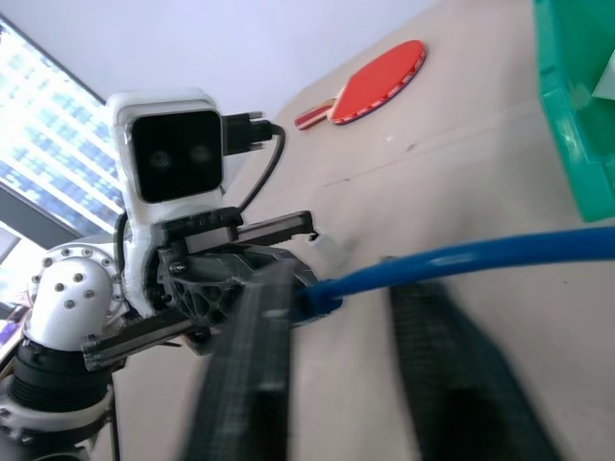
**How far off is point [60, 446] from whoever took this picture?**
24.7cm

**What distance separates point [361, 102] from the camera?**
50.3cm

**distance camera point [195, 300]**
14.7cm

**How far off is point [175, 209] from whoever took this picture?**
18.8cm

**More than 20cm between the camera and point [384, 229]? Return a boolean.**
true

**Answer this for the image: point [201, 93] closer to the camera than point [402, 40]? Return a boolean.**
true

